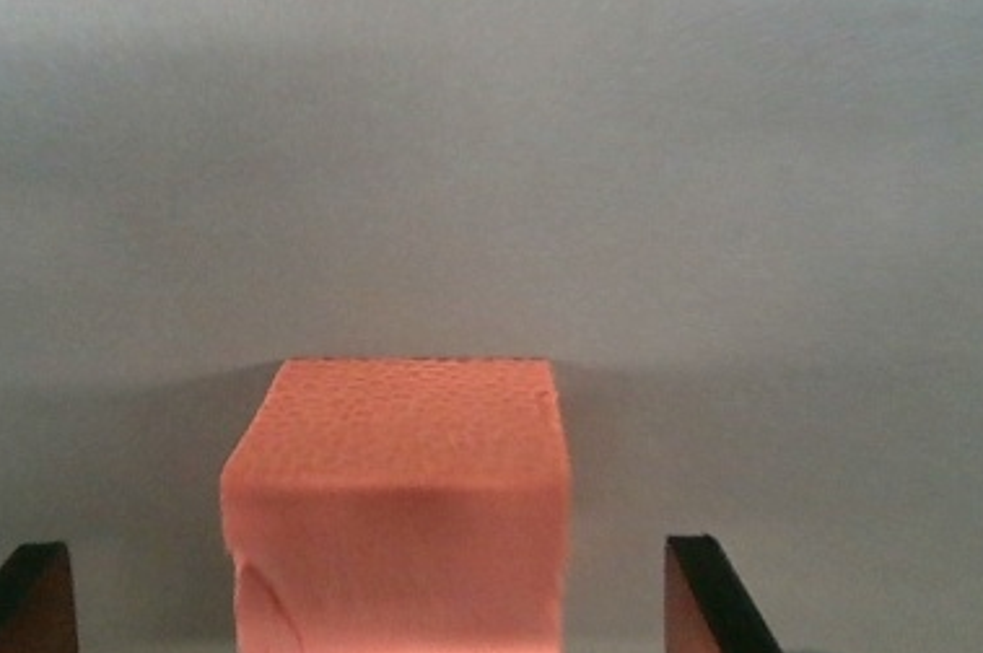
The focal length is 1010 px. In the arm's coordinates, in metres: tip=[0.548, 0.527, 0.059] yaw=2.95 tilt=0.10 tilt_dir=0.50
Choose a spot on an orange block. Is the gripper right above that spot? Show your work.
Orange block: at (400, 602)
Spot straight below the gripper: (371, 552)
Error right in the picture ~ 0.005 m
Error up in the picture ~ -0.009 m
Picture right, in the arm's axes = (cos(yaw), sin(yaw)) = (cos(2.95), sin(2.95)) = (-0.982, 0.190)
Picture up, in the arm's axes = (-sin(yaw), cos(yaw)) = (-0.190, -0.982)
Move = error right * picture right + error up * picture up = 0.005 * (-0.982, 0.190) + (-0.009) * (-0.190, -0.982) = (-0.003, 0.010) m
New position = tip + move = (0.548, 0.527) + (-0.003, 0.010) = (0.545, 0.537) m
Length of the move = sqrt((-0.003)**2 + 0.010**2) = 0.010 m
Lined up (within 0.02 m)? 0.010 < 0.02, so yes
